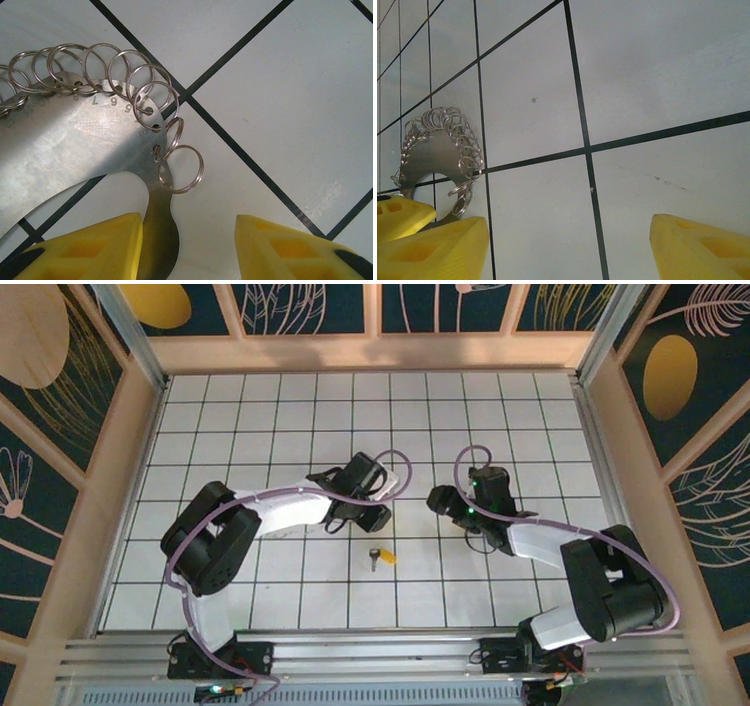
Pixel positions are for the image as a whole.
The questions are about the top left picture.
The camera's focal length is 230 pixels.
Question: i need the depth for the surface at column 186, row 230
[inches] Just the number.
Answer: 4.4

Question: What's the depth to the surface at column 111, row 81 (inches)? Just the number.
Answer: 4.4

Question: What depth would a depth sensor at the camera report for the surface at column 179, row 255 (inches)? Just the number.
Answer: 4.4

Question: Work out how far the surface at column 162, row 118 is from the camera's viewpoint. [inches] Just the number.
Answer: 4.5

